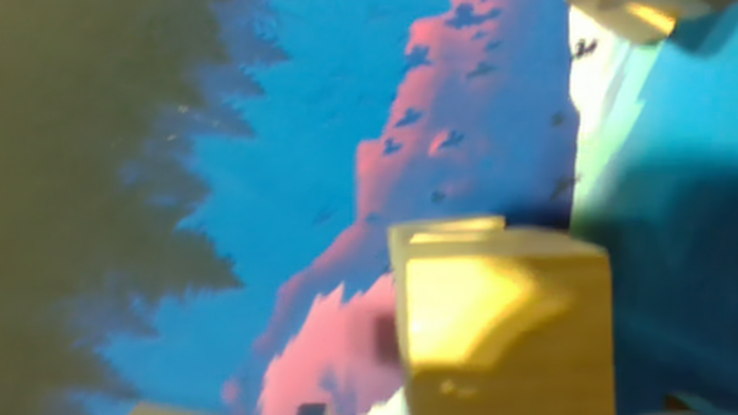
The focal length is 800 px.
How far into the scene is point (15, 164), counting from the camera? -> 453 mm
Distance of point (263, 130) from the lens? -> 459 mm
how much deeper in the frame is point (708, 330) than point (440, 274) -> 244 mm
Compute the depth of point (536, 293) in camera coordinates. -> 236 mm
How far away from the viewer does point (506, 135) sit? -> 465 mm
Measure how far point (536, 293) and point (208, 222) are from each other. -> 266 mm
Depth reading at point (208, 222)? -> 460 mm
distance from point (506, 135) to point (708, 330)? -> 167 mm
